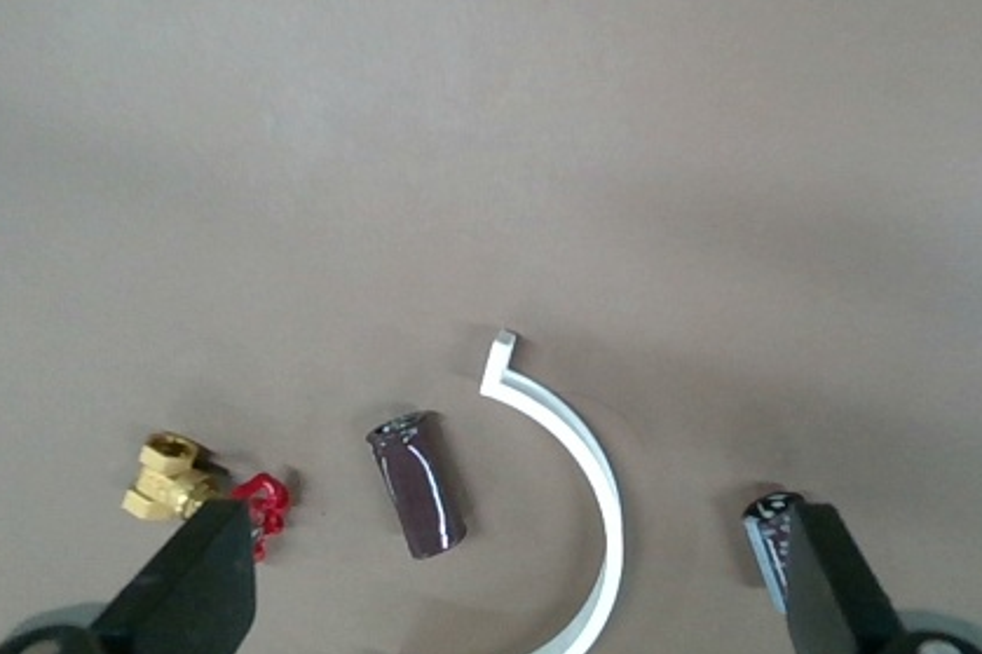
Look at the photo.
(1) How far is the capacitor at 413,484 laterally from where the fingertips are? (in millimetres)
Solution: Left 66 millimetres
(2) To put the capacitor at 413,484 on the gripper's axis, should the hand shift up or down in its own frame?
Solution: Down
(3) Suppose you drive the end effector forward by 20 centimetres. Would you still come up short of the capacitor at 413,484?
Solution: Yes
